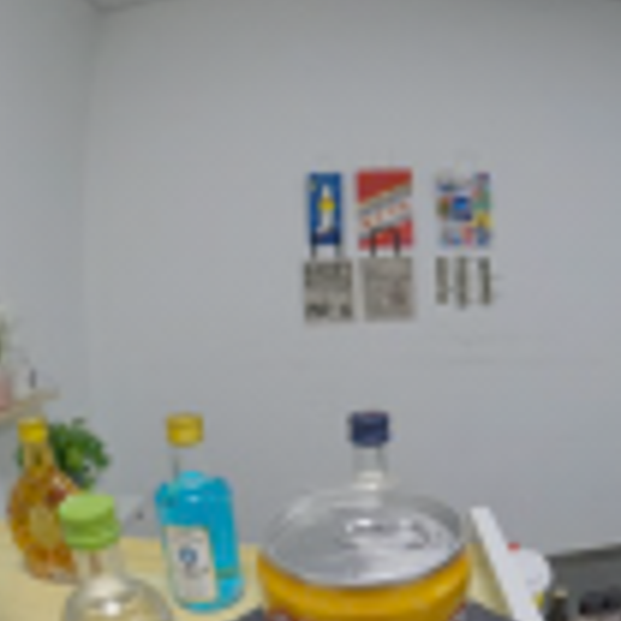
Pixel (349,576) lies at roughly 0.09 metres from the camera.
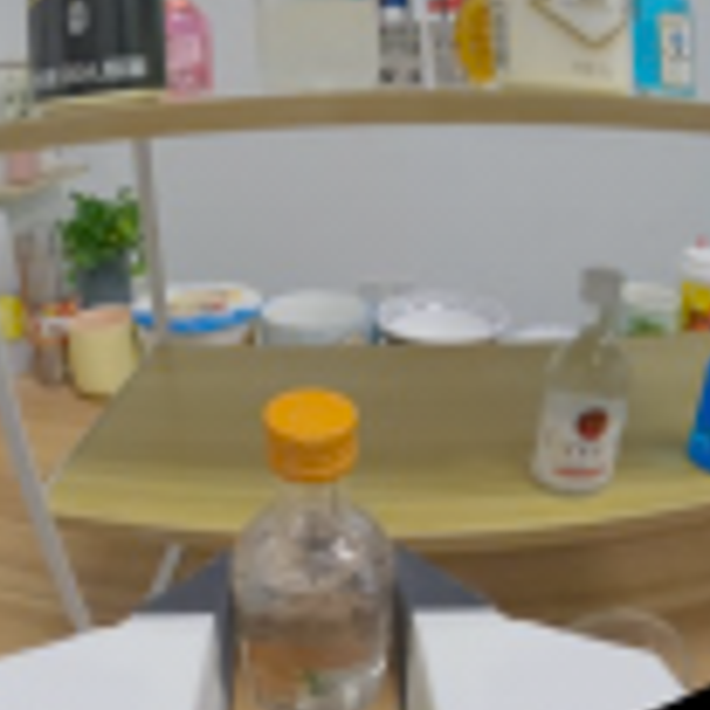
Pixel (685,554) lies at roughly 0.41 metres from the camera.
